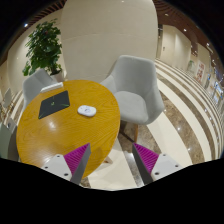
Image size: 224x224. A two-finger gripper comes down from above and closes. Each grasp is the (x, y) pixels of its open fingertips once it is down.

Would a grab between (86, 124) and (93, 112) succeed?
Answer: No

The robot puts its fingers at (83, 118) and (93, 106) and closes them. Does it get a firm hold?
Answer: Yes

